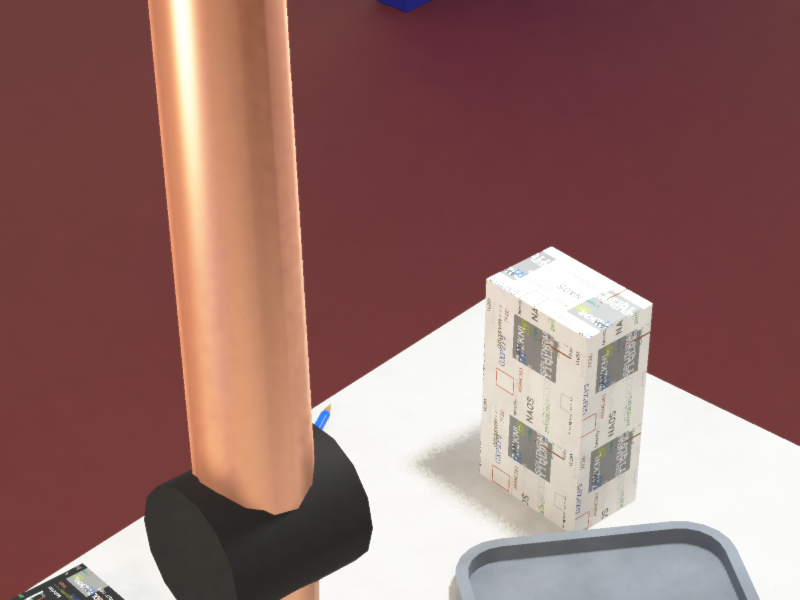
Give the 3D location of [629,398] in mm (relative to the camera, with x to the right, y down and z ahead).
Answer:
(149, 64, 1488)

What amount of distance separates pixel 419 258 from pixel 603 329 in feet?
5.758

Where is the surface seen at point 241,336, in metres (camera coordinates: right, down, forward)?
(-0.077, 0.018, 1.116)

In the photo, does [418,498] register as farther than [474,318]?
No

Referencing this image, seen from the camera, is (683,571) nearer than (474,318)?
Yes

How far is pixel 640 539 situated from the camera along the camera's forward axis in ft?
4.916

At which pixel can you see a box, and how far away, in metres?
(563,388), 1.463 metres

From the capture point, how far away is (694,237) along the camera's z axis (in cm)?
323.8

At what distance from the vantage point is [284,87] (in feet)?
3.509

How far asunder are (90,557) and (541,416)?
0.307m

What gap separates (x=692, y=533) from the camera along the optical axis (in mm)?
1499

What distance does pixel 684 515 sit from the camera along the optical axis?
5.033 ft

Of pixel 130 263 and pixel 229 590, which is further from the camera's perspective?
pixel 130 263

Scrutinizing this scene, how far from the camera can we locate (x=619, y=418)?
58.66 inches

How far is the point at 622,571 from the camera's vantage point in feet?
4.858

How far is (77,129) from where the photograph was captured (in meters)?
3.478

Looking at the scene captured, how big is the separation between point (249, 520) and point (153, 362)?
1.821 metres

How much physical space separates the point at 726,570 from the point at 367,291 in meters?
1.662
